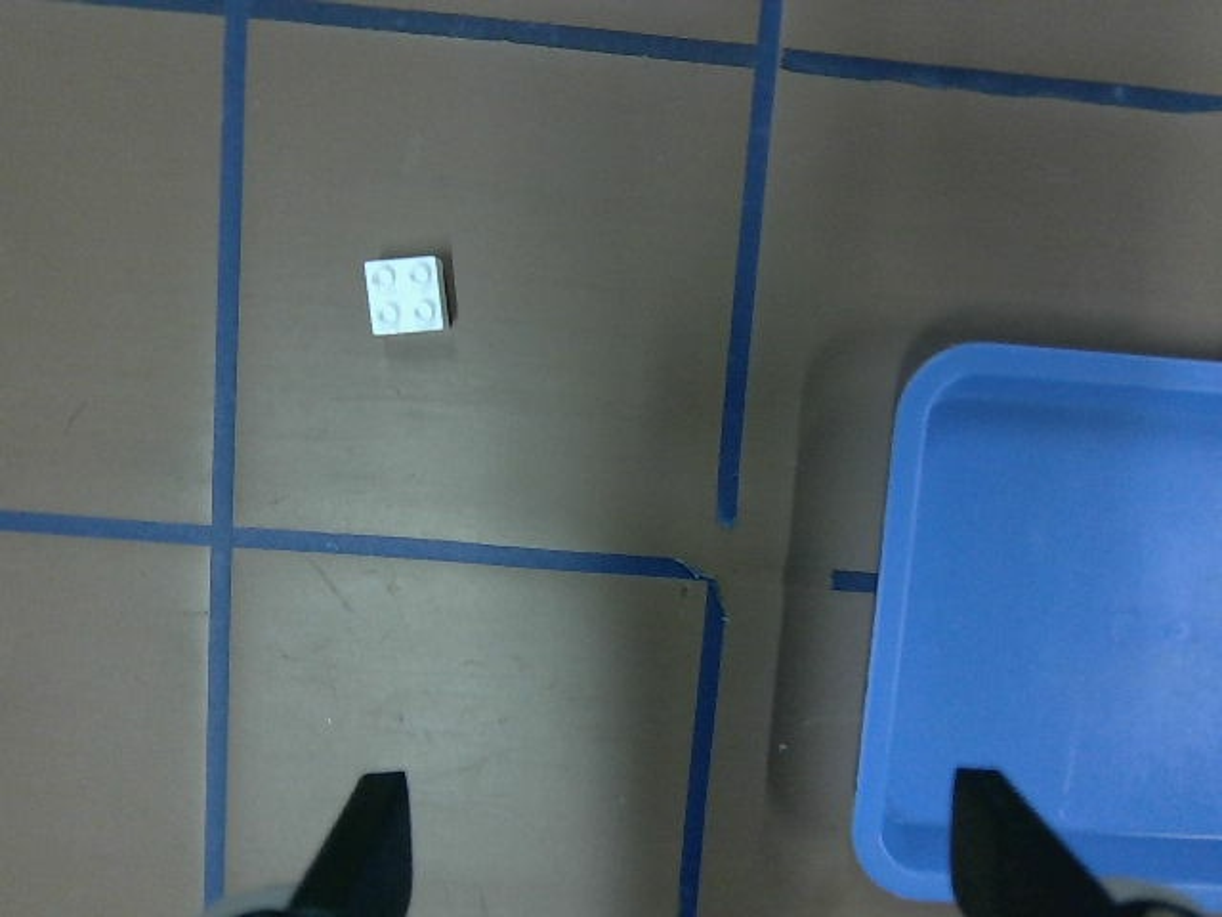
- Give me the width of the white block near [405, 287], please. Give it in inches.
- I'd estimate 1.4 in.
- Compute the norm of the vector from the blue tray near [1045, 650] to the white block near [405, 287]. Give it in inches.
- About 14.1 in, straight-line.
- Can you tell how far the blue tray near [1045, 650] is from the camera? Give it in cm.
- The camera is 44.4 cm from the blue tray near [1045, 650].
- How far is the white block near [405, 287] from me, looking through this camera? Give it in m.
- Looks like 0.403 m.
